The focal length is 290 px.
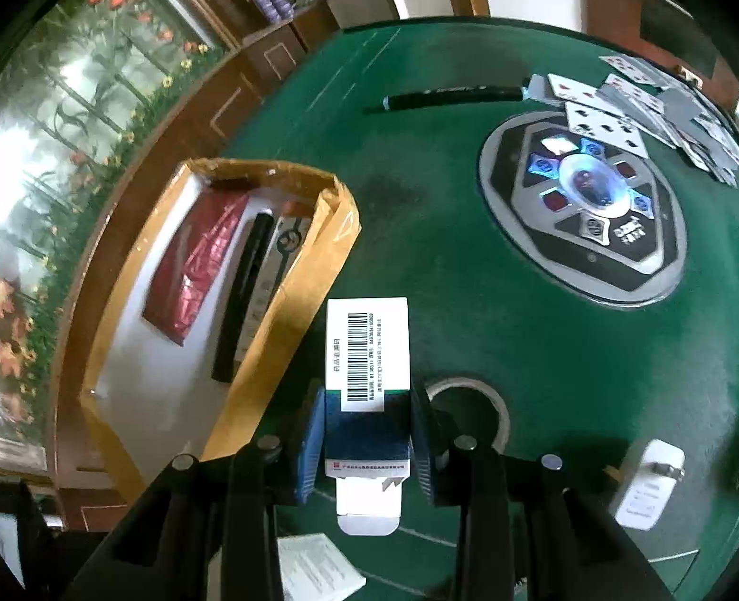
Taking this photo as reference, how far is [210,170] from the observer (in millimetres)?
244

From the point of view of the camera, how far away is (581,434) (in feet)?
0.398

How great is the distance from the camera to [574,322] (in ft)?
0.473

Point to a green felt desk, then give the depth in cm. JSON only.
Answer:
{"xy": [489, 284], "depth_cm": 16.9}

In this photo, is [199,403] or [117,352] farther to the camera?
[117,352]

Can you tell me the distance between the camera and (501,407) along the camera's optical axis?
0.143 metres

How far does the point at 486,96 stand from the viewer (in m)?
0.219

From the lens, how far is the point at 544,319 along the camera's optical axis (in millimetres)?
151

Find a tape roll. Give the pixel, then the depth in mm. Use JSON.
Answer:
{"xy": [500, 407], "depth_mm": 143}

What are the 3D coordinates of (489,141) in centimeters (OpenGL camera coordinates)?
(10.1, 13.4, -20.5)

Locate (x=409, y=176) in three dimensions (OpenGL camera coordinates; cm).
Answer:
(3.2, 9.9, -21.6)

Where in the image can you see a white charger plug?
(650,488)

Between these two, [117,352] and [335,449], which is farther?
[117,352]

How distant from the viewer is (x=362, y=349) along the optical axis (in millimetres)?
116

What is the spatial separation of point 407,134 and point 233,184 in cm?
16.6

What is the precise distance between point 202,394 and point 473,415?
0.659 feet

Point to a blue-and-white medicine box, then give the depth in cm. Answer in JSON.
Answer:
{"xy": [368, 369], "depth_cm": 11.4}

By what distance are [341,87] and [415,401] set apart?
0.377 meters

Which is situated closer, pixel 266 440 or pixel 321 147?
pixel 266 440

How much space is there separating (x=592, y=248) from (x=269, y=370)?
0.739ft

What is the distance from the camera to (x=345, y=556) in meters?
0.135
